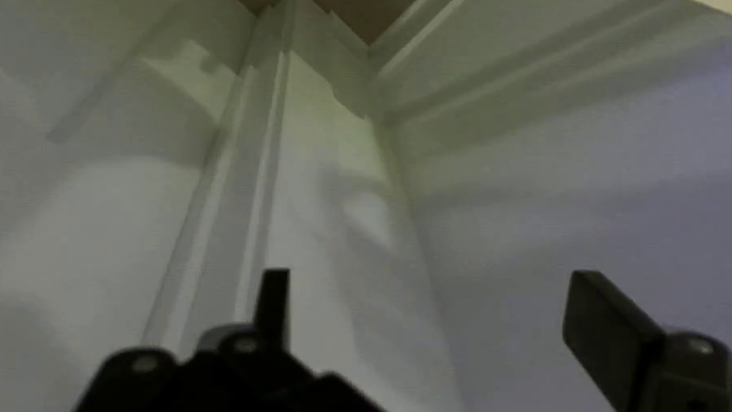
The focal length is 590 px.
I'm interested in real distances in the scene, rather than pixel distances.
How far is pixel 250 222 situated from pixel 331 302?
8.8cm

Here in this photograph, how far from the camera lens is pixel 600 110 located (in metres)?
0.62

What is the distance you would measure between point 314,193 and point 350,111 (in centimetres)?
33.2

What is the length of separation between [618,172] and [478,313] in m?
0.17

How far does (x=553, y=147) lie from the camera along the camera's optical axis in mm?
638

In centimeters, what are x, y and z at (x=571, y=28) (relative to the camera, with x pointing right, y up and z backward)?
(25.4, 22.0, -77.4)

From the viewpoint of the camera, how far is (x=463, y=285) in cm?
59.3

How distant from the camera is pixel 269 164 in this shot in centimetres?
53.3

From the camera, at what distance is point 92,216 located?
43.7 cm

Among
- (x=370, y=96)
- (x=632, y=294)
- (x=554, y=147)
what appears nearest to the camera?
(x=632, y=294)

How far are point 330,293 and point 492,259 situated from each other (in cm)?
20.4

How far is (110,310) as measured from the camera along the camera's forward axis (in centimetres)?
38.9

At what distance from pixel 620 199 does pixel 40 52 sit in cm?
53.2

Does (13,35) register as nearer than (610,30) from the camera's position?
Yes

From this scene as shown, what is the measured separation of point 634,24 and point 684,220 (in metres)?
0.31

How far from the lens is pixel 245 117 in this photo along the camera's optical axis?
0.66m

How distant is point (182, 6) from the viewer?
2.967 ft

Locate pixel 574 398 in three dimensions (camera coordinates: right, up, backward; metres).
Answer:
(0.146, -0.136, -0.426)

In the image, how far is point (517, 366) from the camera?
18.92 inches

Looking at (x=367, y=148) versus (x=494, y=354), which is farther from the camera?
(x=367, y=148)

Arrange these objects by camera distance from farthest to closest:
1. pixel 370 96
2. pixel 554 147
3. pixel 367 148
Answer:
pixel 370 96, pixel 367 148, pixel 554 147

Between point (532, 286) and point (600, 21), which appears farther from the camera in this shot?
point (600, 21)

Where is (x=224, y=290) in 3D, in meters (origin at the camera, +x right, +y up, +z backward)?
(-0.094, -0.056, -0.382)
